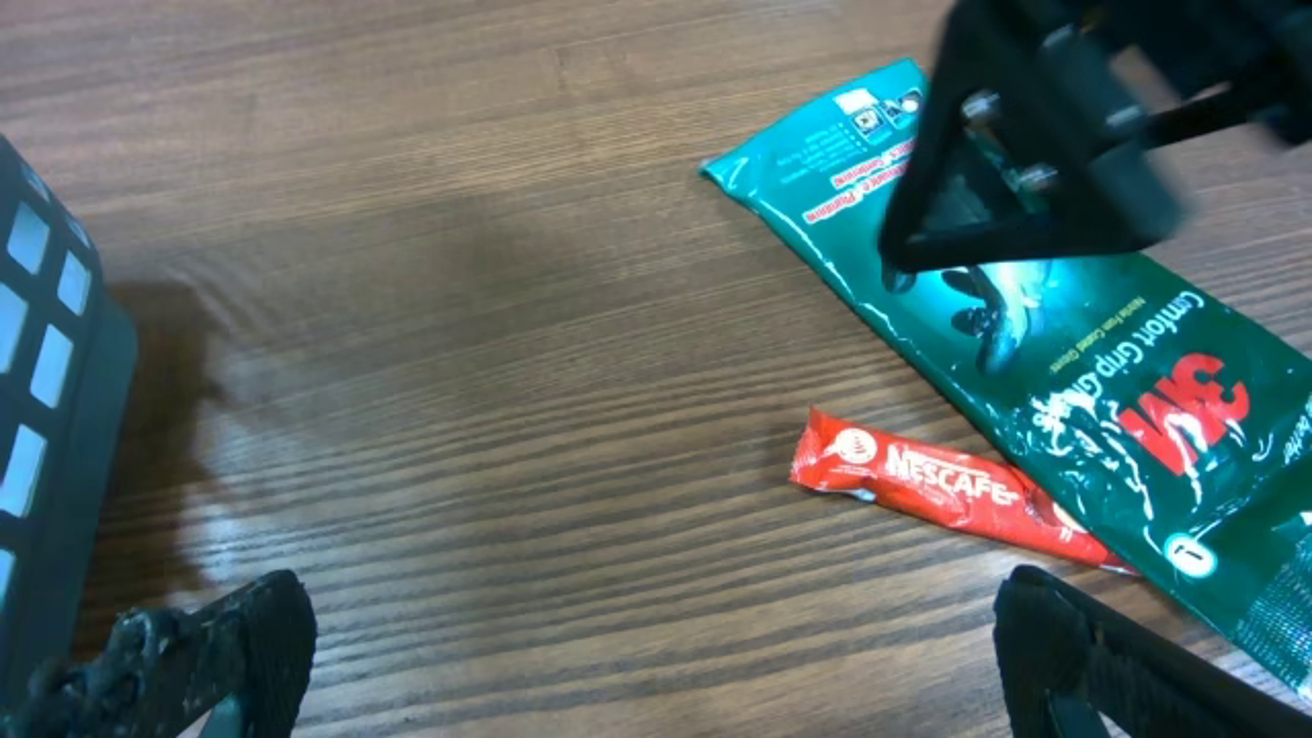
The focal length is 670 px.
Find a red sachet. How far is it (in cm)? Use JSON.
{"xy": [968, 493], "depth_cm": 24.4}
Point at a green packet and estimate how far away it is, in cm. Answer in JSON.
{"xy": [1132, 390], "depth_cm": 26.3}
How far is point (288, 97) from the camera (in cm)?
35.3
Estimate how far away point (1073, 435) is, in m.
0.254
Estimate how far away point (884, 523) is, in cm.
24.6
